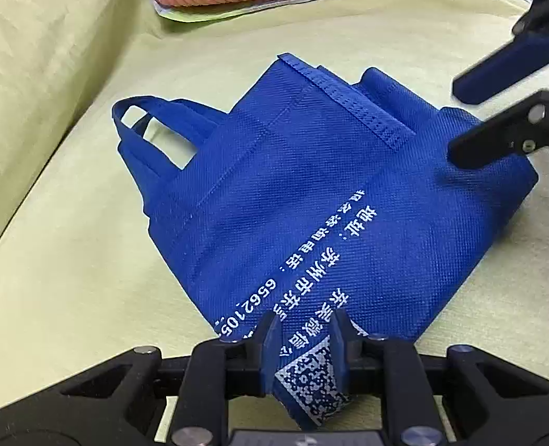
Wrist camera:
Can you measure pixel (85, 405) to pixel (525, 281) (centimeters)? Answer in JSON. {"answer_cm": 19.7}
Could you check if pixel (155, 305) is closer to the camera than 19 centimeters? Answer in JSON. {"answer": false}
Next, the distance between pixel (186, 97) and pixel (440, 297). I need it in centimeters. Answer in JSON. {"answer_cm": 34.5}
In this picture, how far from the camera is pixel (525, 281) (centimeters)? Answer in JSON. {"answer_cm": 17.0}
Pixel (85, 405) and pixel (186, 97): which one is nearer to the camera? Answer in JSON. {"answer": "pixel (85, 405)"}
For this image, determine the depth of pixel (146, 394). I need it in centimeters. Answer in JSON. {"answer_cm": 8.1}
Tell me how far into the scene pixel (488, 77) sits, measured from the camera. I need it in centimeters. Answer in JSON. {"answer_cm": 14.0}
